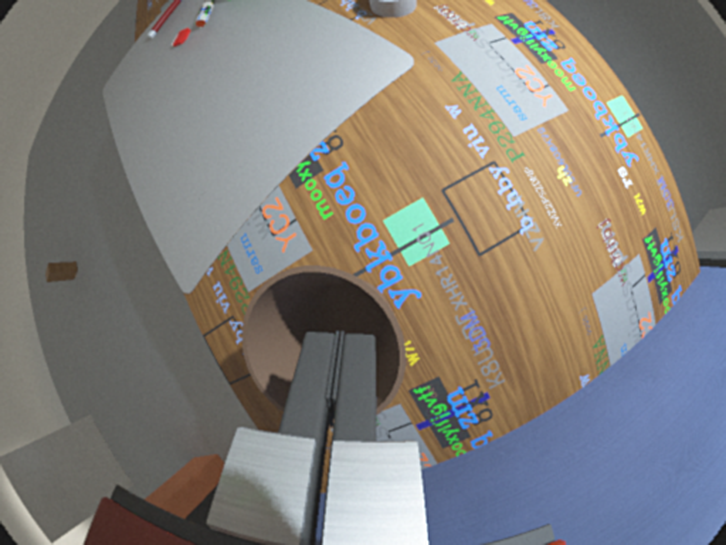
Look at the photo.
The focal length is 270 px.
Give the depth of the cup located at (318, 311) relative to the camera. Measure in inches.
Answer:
It's 8.5 inches away.
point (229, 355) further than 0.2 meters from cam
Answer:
yes
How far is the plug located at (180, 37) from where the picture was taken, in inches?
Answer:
Looks like 9.1 inches.
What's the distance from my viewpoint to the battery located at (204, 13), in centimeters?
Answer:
Close to 21.5 centimeters.
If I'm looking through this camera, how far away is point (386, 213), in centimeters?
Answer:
Depth: 20.6 centimeters.
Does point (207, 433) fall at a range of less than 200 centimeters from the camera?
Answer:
yes
